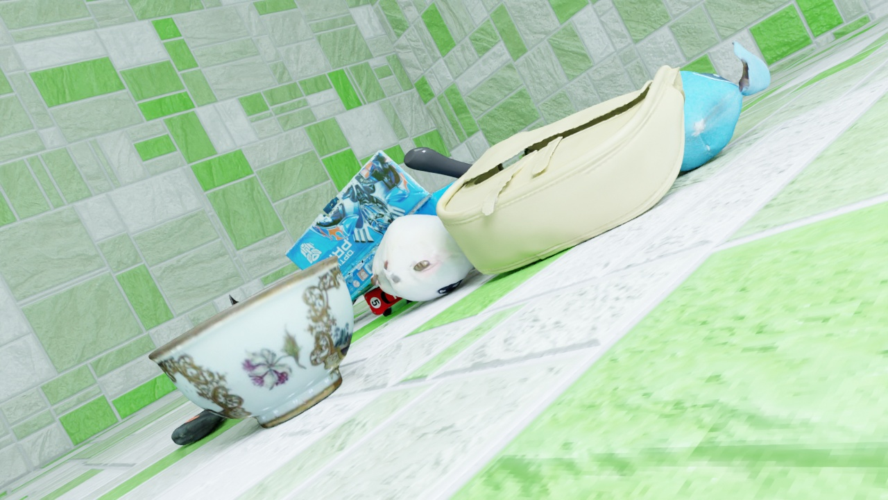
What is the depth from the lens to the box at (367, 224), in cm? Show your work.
Edge pixels: (394, 161), (299, 269)
True size across the line of sight ≈ 19.5 cm
Size in the image = √((394 - 299)² + (269 - 161)²) = 144 px
Focal length ≈ 640 px
Depth = focal length × true size / size in the image = 640 × 19.5 / 144 = 86.7 cm
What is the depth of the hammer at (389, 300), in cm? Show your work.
Edge pixels: (229, 297), (425, 205)
True size across the line of sight ≈ 33.1 cm
Size in the image = √((425 - 229)² + (297 - 205)²) = 217 px
Depth = focal length × true size / size in the image = 640 × 33.1 / 217 = 97.6 cm
